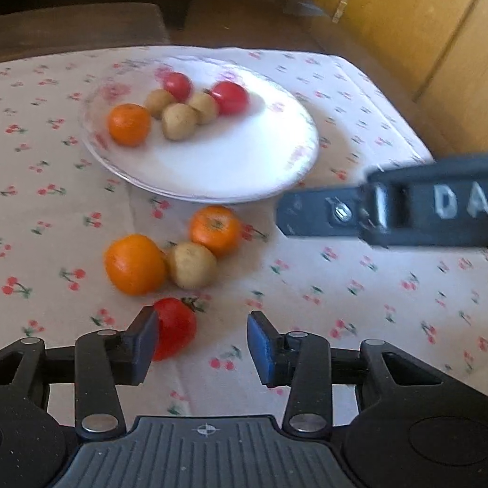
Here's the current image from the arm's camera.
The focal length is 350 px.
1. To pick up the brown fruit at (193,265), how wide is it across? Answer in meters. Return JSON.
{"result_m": 0.028}
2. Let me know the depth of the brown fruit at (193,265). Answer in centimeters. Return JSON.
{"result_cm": 19.9}
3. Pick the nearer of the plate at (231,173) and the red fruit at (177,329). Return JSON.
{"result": "red fruit"}
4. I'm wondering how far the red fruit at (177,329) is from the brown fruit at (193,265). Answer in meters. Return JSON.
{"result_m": 0.038}
